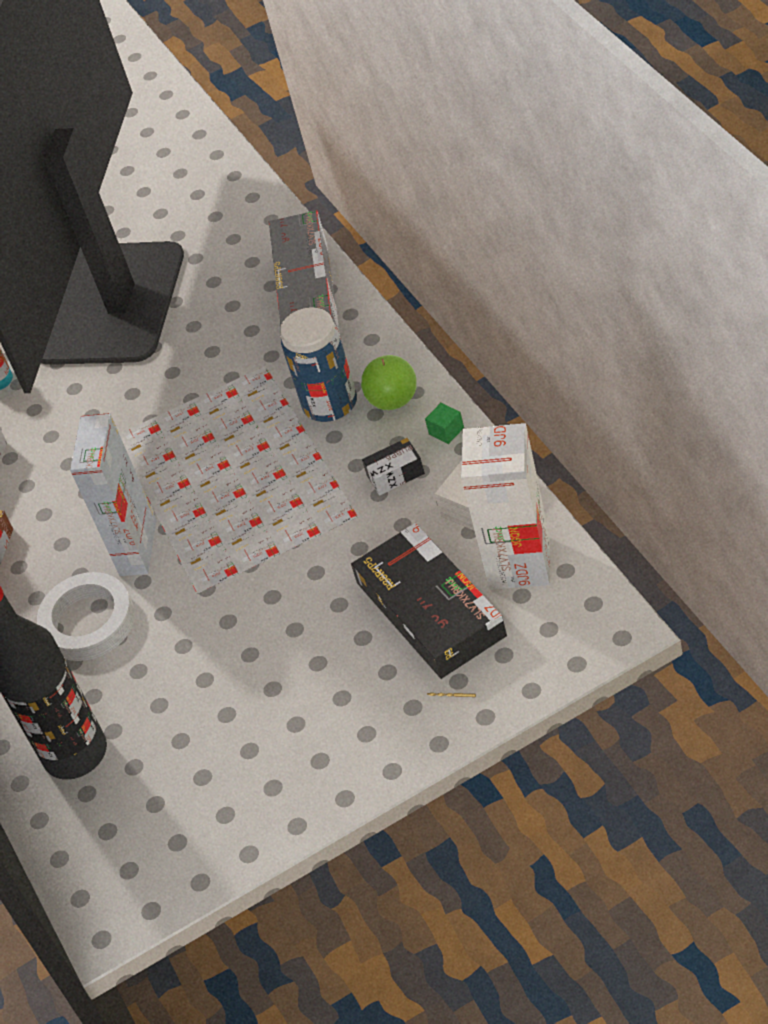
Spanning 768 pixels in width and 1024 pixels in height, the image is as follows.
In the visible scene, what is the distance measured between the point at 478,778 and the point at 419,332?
94.2 centimetres

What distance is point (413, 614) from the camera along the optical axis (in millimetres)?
2315

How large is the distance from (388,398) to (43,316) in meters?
0.436

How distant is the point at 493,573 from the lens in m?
2.343

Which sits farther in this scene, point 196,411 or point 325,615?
point 196,411

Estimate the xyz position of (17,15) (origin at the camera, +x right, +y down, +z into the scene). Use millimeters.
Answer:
(-437, -592, 2499)

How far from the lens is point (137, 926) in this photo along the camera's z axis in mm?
2173

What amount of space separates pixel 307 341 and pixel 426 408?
18.2cm

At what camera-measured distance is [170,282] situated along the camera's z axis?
278.8cm

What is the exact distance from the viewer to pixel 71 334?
9.056 ft

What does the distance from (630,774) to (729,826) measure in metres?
0.167

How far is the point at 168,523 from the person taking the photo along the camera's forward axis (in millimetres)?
2525

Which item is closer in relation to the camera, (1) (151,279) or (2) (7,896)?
(2) (7,896)

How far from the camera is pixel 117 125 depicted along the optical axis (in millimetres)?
2815

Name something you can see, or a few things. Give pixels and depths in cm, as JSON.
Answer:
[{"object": "box", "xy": [506, 506], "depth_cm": 225.2}, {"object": "monitor", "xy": [61, 200], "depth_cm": 262.2}]

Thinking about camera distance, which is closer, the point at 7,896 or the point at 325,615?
the point at 7,896

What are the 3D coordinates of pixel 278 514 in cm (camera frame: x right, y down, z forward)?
(-12.6, 0.3, 250.1)

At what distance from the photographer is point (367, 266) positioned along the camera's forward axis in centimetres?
383.2
